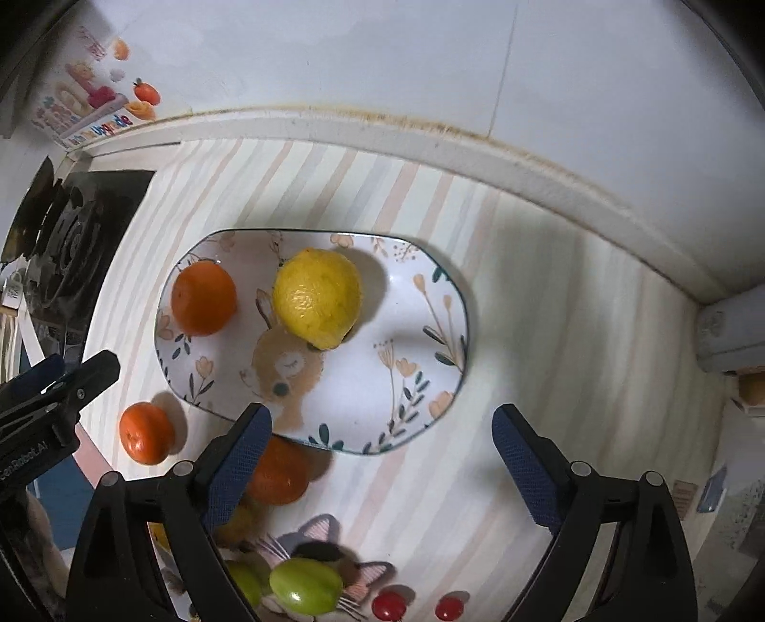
- Name the smaller of the two real objects: the oval floral ceramic plate at [365, 396] or the orange at [203, 301].
Options: the orange | the oval floral ceramic plate
- the orange
- Is the gripper opening of 4.6 centimeters wide enough to fit around the lemon at [317, 288]?
Options: Yes | No
- No
- Using the orange at [203, 301] as the anchor, say whether the oval floral ceramic plate at [365, 396] is right or left of it in the image.
Options: right | left
- right
- Quick one: in the image, is the lemon at [317, 288] down or up from the oval floral ceramic plate at [365, 396]?
Options: up | down
- up
- Which direction in the image, down or up, should the orange at [203, 301] be moved toward the oval floral ceramic plate at [365, 396]?
Options: down | up
- down
